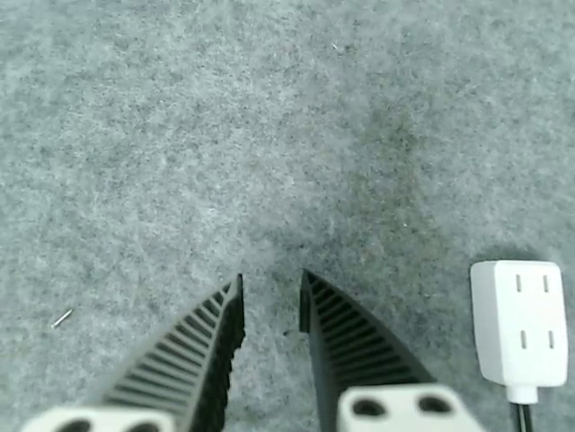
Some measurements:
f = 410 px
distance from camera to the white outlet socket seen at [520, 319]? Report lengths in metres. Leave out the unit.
0.140
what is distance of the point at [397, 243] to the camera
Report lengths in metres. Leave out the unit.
0.150
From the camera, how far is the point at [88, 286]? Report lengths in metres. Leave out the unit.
0.143
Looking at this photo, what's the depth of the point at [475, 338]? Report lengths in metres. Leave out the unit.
0.154
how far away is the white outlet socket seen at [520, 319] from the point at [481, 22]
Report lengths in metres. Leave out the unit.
0.105
